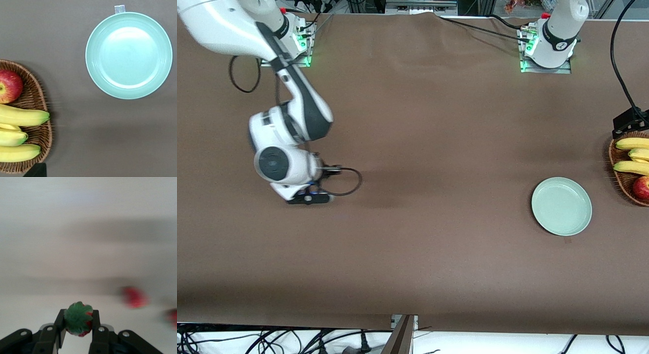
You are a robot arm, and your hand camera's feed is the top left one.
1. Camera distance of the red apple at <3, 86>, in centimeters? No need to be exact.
About 52 centimeters.
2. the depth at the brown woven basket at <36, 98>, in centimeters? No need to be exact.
Estimated at 56 centimeters.
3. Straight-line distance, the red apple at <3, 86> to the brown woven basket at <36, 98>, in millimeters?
The distance is about 78 millimeters.
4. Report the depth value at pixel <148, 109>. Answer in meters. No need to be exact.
Close to 0.53 meters.
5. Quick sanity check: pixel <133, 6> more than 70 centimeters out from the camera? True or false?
false
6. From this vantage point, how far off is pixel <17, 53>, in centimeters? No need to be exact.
The camera is 57 centimeters from pixel <17, 53>.
